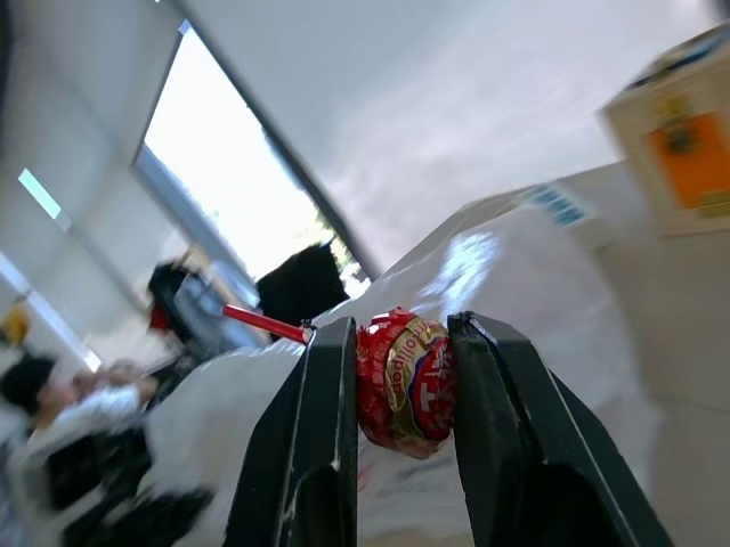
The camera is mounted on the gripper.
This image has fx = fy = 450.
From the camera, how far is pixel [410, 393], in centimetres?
roughly 8.4 centimetres
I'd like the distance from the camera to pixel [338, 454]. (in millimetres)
roughly 61 millimetres
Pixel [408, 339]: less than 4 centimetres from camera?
nope
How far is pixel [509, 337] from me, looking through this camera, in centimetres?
roughly 8.0 centimetres
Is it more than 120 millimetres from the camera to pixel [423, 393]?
nope
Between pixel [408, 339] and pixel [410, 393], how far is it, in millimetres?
roughly 11 millimetres
